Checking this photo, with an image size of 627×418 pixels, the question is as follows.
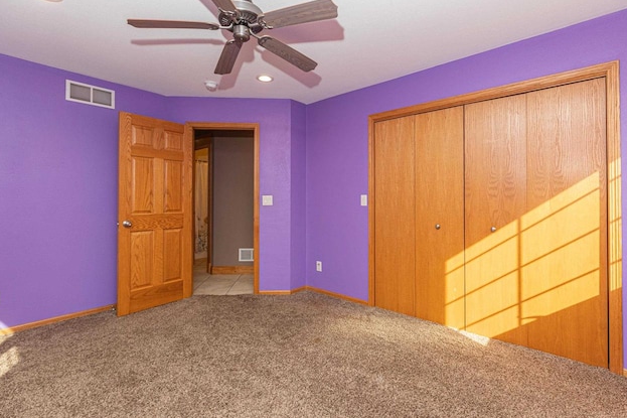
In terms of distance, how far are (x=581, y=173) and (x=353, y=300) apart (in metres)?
2.33

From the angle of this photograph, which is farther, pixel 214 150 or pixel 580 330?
pixel 214 150

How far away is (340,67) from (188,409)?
9.28 ft

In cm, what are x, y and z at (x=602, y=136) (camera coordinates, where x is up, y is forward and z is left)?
(49, 213, -194)

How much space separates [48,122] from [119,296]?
1735 mm

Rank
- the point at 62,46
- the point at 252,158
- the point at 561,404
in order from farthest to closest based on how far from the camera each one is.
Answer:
the point at 252,158 → the point at 62,46 → the point at 561,404

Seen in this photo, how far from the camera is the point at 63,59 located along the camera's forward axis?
2.78 meters

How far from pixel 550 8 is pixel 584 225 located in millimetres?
1446

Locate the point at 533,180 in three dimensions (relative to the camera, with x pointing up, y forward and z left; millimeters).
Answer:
(213, 2406, -1668)

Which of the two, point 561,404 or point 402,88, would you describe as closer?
point 561,404

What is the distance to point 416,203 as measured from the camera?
3.06 m

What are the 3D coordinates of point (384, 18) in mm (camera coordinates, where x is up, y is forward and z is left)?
(1274, 2140, -479)

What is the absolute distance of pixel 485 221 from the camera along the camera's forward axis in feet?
8.65

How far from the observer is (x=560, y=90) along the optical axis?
2295 millimetres

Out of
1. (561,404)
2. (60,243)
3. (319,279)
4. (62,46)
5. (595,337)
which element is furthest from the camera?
(319,279)

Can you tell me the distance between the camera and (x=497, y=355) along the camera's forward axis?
2.33m

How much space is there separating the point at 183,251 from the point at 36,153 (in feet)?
5.26

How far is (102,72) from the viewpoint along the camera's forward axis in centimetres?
304

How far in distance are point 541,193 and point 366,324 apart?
1764 mm

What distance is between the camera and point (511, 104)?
98.8 inches

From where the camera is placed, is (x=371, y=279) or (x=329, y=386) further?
(x=371, y=279)

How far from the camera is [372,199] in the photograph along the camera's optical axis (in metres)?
3.38

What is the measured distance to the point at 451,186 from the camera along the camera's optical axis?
2.83 m
